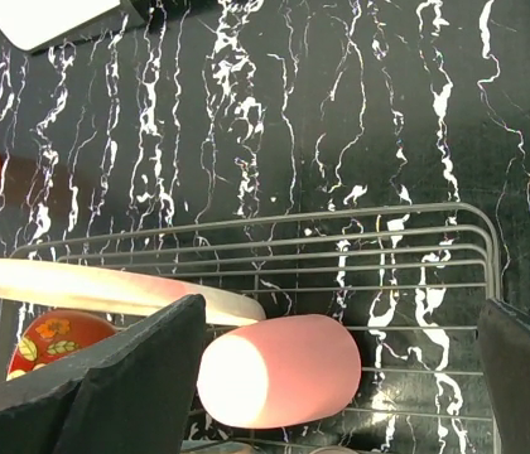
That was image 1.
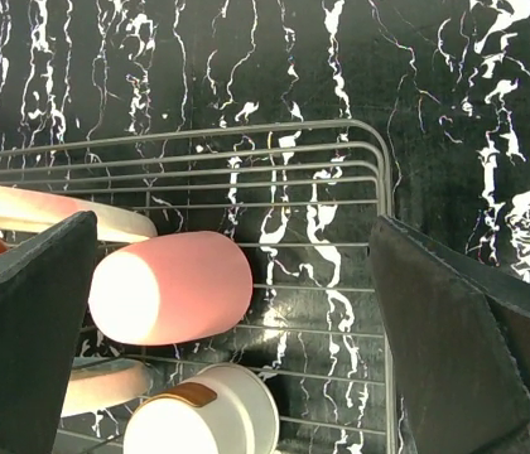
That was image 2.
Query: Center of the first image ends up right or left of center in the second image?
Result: left
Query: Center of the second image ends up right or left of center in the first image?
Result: right
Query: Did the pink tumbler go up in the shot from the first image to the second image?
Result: yes
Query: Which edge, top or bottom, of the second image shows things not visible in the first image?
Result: bottom
